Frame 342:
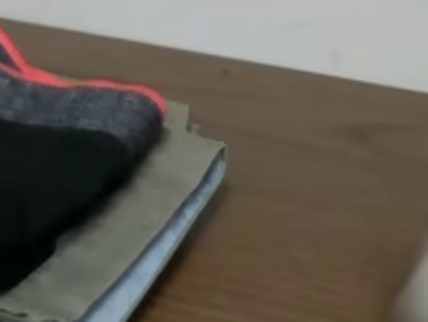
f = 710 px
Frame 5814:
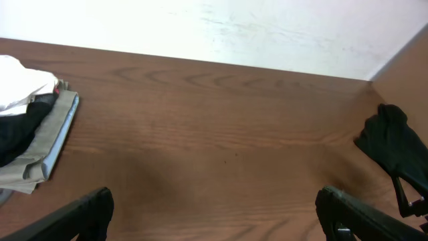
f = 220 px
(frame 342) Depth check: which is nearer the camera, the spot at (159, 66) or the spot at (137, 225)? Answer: spot at (137, 225)
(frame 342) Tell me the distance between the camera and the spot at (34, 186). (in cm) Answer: 32.7
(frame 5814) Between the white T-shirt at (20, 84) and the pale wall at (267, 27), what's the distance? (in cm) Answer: 64.4
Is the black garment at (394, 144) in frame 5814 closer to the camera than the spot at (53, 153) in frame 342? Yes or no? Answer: no
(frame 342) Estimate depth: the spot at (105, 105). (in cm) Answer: 37.4
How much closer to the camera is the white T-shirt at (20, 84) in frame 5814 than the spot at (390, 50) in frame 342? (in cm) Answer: 22.6
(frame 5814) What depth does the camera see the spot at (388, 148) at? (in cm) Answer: 69.9
